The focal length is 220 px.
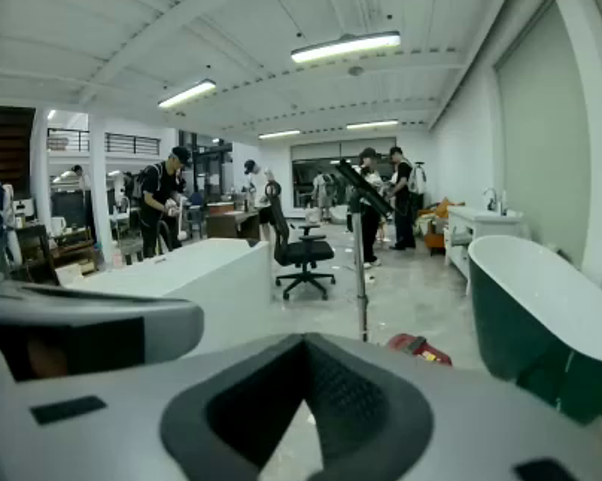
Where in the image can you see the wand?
(364,292)

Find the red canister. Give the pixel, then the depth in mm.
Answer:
(423, 347), 785 mm

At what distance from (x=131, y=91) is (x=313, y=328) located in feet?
14.414

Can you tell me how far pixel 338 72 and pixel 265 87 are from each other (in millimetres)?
1240

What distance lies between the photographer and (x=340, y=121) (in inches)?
182.46

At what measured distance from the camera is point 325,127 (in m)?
4.745

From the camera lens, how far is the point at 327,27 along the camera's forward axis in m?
1.885

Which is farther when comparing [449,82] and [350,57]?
[449,82]

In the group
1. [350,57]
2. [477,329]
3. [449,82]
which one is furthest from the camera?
[449,82]

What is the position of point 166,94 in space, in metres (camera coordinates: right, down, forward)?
(-2.412, -2.516, 3.166)

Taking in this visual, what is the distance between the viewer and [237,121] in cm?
472.8

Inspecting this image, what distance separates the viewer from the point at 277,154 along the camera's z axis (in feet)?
16.979

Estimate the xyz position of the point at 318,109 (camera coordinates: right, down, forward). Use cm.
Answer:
(38.4, -301.2, 466.6)

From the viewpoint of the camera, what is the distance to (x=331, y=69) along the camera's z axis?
2.750m

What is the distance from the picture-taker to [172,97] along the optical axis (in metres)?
2.776

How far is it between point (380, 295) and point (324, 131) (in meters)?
4.070

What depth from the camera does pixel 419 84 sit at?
325.3 cm

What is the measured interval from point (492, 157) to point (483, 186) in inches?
18.01
